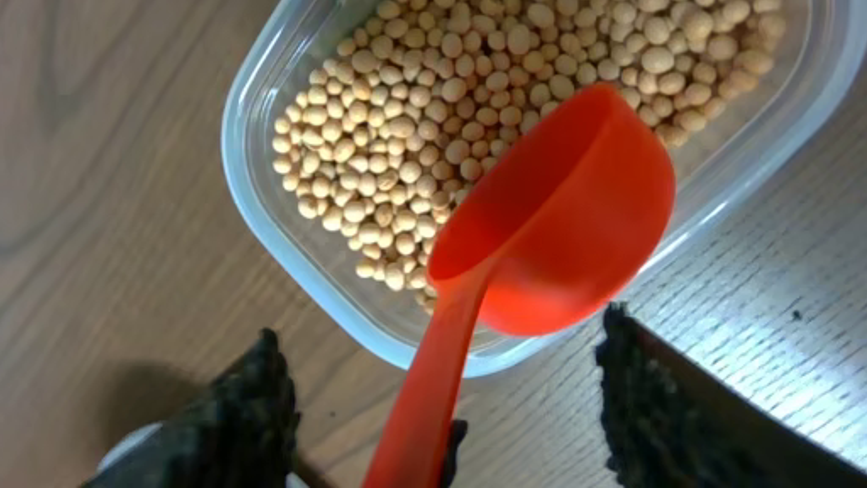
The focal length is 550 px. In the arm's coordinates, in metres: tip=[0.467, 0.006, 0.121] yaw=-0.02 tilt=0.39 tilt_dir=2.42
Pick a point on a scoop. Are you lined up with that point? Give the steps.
Scoop: pixel (547, 239)
Spot straight below the gripper: (528, 213)
Offset right in the picture ≈ 0.018 m
Offset up in the picture ≈ 0.021 m, ignoring height (the point only appears below the landing spot because of the viewpoint)
Picture right, in the arm's axes = (cos(yaw), sin(yaw)) = (cos(-0.02), sin(-0.02)) = (1.000, -0.020)
Picture up, in the arm's axes = (-sin(yaw), cos(yaw)) = (0.020, 1.000)
Move = offset right × picture right + offset up × picture up = 0.018 × (1.000, -0.020) + 0.021 × (0.020, 1.000) = (0.018, 0.021) m
Target = tip + move = (0.467, 0.006) + (0.018, 0.021) = (0.485, 0.027) m
Distance to move = √(0.018² + 0.021²) = 0.028 m
Lined up (within 0.02 m)? 0.028 ≥ 0.02, so no
